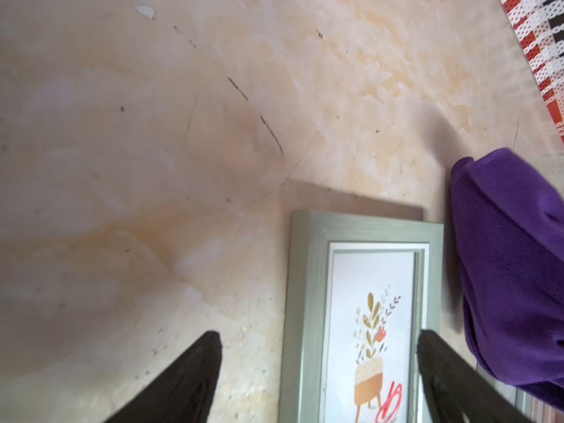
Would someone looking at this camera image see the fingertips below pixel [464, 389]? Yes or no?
no
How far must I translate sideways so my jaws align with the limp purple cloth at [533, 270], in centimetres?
right: 17.5 centimetres
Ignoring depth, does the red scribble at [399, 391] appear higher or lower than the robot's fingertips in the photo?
lower
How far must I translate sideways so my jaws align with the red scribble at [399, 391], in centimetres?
right: 7.0 centimetres
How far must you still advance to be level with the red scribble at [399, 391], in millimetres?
49 millimetres
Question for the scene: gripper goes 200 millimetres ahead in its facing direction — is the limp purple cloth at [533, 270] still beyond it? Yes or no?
no
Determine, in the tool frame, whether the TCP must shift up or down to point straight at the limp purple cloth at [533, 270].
down
